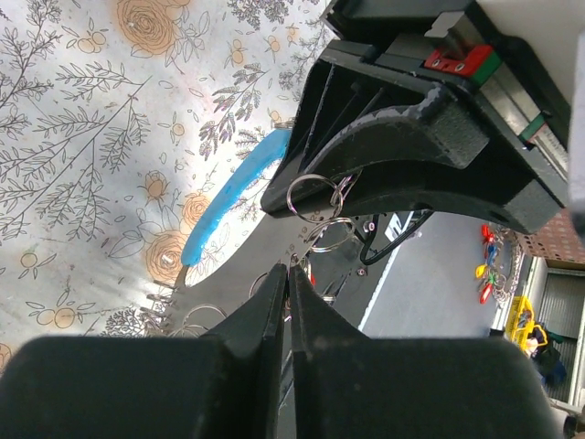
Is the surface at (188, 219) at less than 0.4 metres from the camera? Yes
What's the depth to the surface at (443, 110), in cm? 8.3 centimetres
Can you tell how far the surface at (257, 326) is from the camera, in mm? 82 millimetres
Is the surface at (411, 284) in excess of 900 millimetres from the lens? No
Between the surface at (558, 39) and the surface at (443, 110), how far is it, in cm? 2.5 centimetres
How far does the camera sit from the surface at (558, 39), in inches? 2.8 inches
